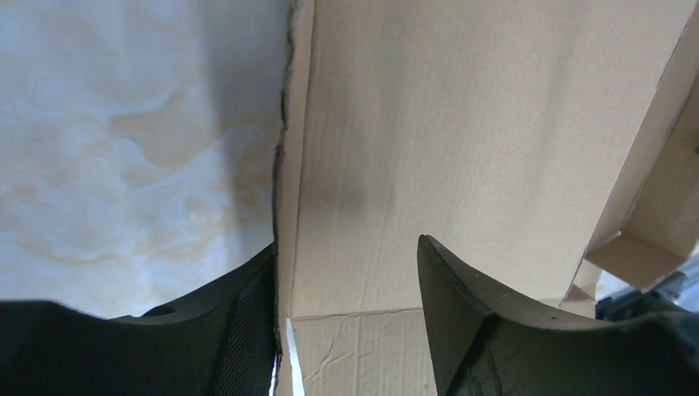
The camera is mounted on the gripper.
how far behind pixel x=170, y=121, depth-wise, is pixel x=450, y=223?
~81 millimeters

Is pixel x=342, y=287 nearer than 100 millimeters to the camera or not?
no

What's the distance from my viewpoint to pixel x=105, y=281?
~154 millimeters

